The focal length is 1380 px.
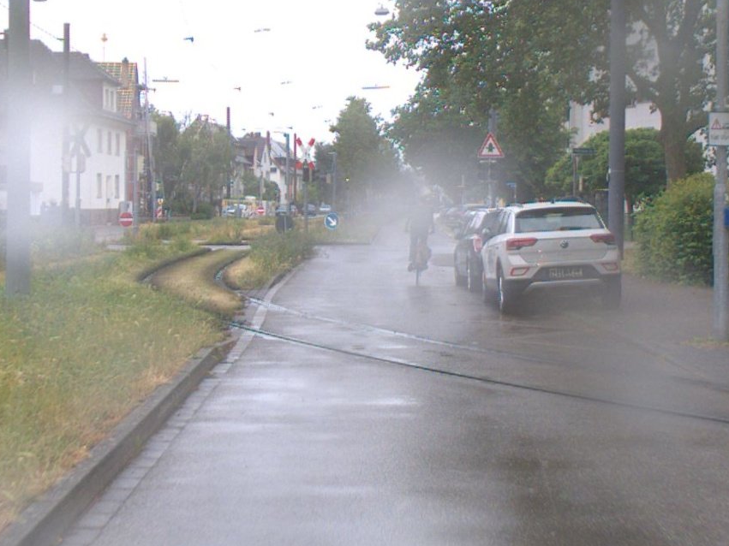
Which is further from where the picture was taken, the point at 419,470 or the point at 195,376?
the point at 195,376

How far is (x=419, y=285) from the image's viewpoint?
2748 centimetres

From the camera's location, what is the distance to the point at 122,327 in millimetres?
13366

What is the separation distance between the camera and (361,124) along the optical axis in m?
68.9

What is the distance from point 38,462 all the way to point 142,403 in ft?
8.21

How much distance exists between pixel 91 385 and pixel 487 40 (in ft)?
118

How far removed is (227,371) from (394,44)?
33.8 meters

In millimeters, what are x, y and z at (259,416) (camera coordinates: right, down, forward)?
(-748, 981, 10032)

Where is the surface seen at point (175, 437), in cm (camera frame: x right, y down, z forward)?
(-125, 103, 920)

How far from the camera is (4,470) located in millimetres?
6879

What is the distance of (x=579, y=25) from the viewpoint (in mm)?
38224

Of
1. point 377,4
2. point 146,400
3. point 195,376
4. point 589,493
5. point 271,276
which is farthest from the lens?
point 377,4

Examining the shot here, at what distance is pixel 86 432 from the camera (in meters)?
8.24

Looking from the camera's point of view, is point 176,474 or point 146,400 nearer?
point 176,474

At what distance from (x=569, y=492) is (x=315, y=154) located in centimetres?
4900

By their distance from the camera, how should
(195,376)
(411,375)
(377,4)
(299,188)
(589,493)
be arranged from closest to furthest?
(589,493)
(195,376)
(411,375)
(377,4)
(299,188)

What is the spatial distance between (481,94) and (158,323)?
3055cm

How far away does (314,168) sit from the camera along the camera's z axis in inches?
2205

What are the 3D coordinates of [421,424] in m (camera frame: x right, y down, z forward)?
(0.39, 1.00, 9.60)

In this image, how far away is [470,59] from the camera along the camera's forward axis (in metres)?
43.1

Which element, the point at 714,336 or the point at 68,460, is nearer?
the point at 68,460

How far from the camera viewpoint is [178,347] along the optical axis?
12555 millimetres

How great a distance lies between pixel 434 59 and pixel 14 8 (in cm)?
2832
